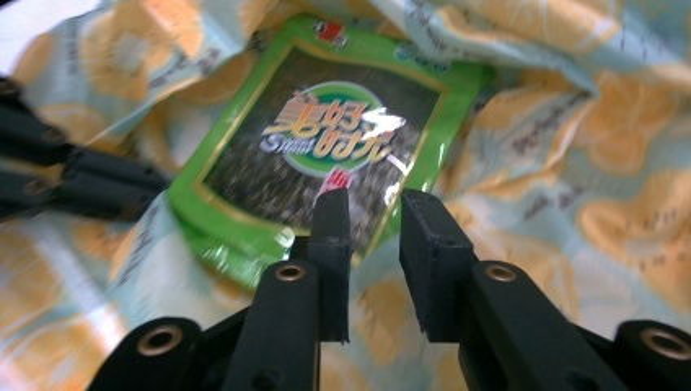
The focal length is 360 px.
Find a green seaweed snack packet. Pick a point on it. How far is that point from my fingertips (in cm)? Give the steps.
Where the fingertips would meet: pixel (372, 215), depth ≈ 11.2 cm
Green seaweed snack packet: pixel (344, 114), depth ≈ 16.7 cm
Forward = object depth - fingertip depth = 16.7 - 11.2 = 5.5 cm
Right of the fingertips ≈ -0.9 cm
Down from the fingertips ≈ -4.4 cm
Distance = sqrt(forward^2 + right^2 + down^2) = sqrt(5.5^2 + (-0.9)^2 + (-4.4)^2) = 7.1 cm
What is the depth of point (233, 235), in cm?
14.7
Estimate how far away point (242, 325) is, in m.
0.069
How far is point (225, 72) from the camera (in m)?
0.197
